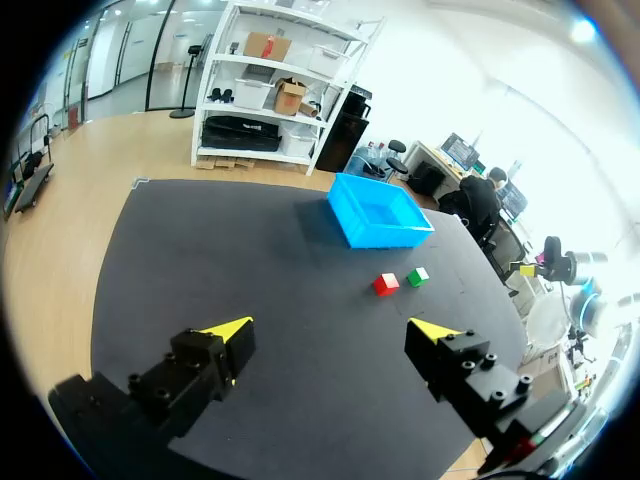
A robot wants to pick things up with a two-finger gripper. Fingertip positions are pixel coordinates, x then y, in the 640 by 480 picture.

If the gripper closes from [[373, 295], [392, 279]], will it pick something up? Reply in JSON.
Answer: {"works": true}

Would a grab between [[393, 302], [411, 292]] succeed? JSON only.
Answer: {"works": false, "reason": "misses"}

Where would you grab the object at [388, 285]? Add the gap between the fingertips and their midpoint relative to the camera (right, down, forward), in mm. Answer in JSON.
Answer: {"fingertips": [[378, 271], [394, 303]], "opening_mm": 71, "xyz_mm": [106, 79, 377]}

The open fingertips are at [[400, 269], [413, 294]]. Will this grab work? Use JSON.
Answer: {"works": false, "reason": "misses"}

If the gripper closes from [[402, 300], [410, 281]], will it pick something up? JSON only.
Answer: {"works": false, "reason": "finger_hits_object"}

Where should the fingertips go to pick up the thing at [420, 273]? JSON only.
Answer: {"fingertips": [[408, 267], [421, 293]]}

